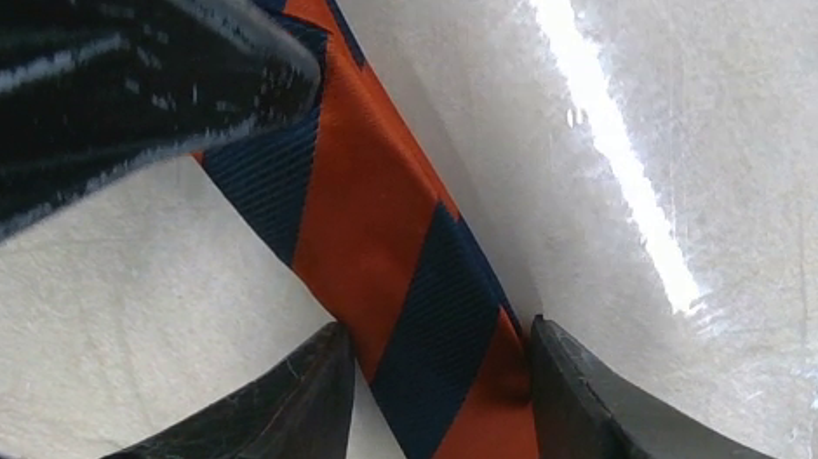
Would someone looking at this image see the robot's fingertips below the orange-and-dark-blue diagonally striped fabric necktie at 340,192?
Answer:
yes
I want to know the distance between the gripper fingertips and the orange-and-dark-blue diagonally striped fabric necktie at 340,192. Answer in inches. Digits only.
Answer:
1.6
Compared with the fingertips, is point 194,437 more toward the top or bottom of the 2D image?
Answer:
bottom
